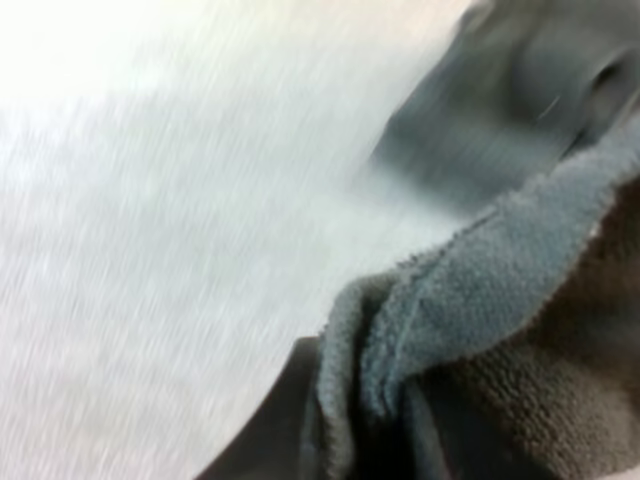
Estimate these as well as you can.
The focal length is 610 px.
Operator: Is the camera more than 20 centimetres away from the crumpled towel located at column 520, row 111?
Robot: yes
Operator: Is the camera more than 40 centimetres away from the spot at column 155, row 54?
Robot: yes
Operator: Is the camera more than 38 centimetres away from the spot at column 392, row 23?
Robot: yes
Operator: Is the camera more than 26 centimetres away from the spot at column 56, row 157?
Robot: yes
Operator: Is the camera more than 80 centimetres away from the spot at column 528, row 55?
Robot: no
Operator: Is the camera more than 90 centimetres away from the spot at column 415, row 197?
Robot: no
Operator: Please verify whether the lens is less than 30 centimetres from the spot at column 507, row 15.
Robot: no
